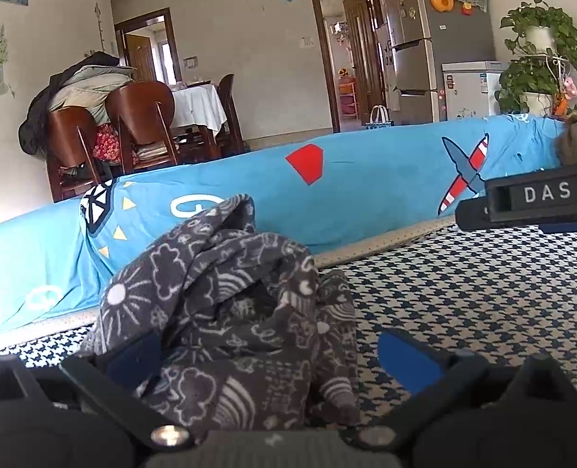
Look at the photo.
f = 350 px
Distance from camera to the crumpled grey patterned garment at pixel (228, 326): does it exceed 0.1 m? -> Yes.
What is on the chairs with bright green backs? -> The chair backs are brown, not green, and fabric items are piled on them.
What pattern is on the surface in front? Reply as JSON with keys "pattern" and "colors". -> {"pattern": "houndstooth-like check", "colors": ["black", "white"]}
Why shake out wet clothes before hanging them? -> To reduce wrinkles
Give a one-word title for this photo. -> Laundry
Calculate the distance from the crumpled grey patterned garment at pixel (228, 326) to point (457, 35). -> 2.49 m.
